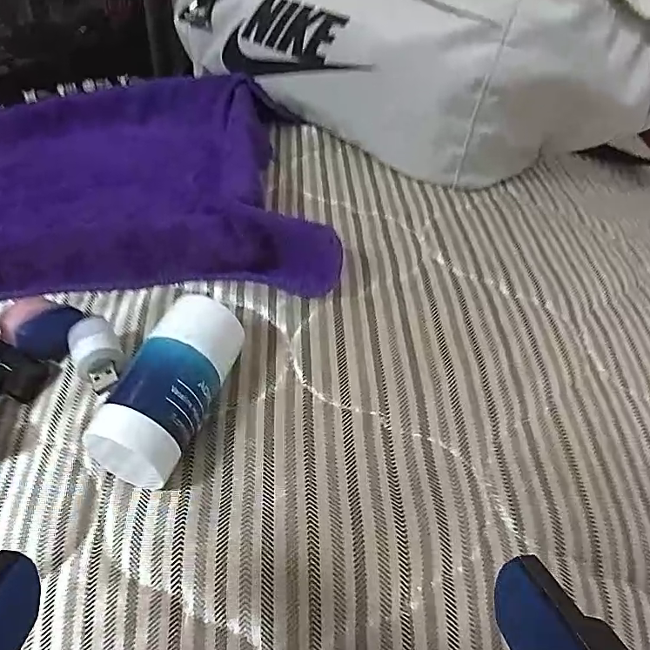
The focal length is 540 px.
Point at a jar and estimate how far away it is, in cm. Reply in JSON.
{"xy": [169, 394], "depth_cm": 19.4}
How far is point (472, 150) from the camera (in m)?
0.29
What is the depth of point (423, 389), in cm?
22.7
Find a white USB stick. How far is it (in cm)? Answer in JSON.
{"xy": [96, 347], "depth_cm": 22.3}
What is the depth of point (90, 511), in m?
0.20
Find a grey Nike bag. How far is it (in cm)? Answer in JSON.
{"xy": [431, 29], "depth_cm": 23.9}
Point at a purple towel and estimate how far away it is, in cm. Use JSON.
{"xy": [82, 203], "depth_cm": 31.7}
